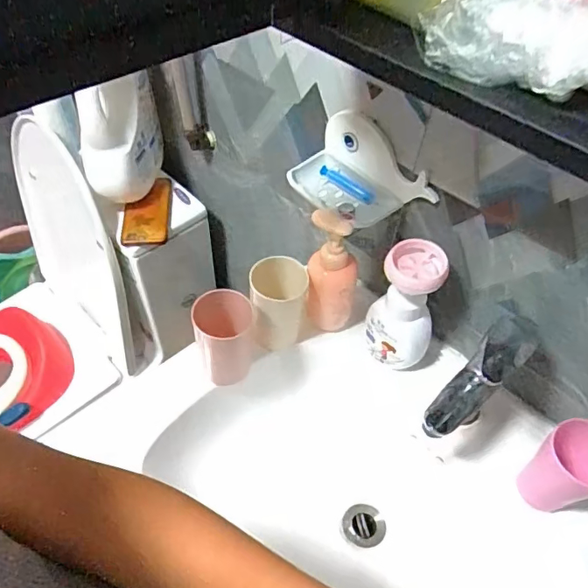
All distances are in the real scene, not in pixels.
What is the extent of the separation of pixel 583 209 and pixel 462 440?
0.28 m

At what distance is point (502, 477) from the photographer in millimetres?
581

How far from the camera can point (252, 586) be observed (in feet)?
0.98

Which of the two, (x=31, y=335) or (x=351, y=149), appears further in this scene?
(x=31, y=335)

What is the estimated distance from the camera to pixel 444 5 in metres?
0.37

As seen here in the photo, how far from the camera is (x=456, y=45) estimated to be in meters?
0.37

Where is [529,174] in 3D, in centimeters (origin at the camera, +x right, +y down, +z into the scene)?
(20.9, -10.4, 47.7)

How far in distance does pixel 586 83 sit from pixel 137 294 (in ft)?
2.42

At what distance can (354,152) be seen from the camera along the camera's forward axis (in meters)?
0.60

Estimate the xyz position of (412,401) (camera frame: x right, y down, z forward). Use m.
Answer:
(0.157, 0.145, 0.665)

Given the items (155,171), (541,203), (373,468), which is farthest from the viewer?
(155,171)

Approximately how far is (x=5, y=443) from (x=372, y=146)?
478mm

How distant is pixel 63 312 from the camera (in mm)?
1074

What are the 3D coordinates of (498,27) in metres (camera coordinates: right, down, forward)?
(0.130, -0.169, 0.354)

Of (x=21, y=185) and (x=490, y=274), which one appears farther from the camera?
(x=21, y=185)

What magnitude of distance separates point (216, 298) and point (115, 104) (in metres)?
0.35

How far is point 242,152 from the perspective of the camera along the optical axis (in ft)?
2.61

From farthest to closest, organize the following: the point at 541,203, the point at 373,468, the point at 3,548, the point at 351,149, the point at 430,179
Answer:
the point at 373,468, the point at 351,149, the point at 430,179, the point at 541,203, the point at 3,548

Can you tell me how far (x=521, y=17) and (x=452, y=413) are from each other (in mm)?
328

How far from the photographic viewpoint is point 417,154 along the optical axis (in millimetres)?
546

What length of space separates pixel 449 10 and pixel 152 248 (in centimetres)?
57.2

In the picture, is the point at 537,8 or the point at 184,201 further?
the point at 184,201

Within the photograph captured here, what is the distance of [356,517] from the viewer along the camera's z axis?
25.92 inches
